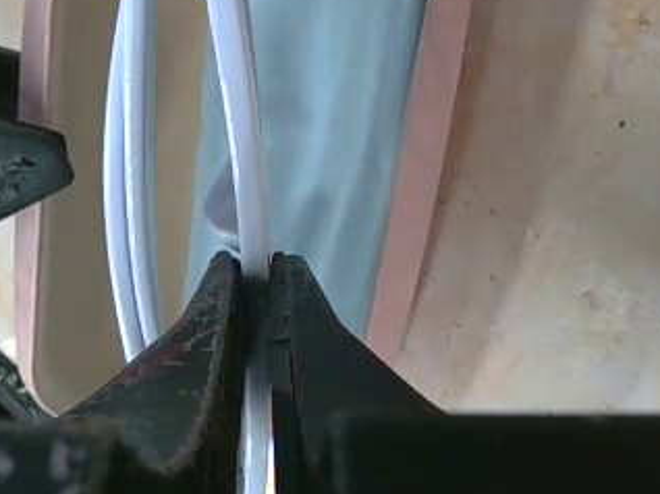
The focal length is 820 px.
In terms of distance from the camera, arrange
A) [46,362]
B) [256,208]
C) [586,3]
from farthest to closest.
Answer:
[46,362]
[586,3]
[256,208]

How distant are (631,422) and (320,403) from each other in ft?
0.161

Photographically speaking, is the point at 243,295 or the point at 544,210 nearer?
the point at 243,295

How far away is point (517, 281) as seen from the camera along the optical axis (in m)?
0.196

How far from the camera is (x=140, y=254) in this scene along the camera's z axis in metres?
0.139

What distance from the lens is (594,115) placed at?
0.175 m

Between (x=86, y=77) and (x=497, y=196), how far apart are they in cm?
9.8

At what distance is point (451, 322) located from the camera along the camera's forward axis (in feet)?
0.684

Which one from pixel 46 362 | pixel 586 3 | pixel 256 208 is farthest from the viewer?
pixel 46 362

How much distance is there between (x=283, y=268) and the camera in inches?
5.27

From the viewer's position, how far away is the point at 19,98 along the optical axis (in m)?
0.172

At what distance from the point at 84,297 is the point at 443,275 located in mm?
88

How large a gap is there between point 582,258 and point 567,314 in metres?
0.014

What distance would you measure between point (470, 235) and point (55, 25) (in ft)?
0.352

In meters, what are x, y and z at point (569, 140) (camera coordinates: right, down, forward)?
(0.053, -0.024, 0.180)

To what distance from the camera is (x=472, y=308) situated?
20.4cm

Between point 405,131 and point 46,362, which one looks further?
point 46,362

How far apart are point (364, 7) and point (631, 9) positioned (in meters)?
0.055

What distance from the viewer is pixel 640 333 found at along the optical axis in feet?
0.599

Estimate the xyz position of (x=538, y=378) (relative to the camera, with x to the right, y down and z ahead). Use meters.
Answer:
(0.049, 0.031, 0.199)

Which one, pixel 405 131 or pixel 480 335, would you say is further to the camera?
pixel 480 335

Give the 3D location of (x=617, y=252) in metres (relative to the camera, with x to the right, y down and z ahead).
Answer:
(0.062, 0.001, 0.181)

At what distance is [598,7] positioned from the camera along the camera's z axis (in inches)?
6.62
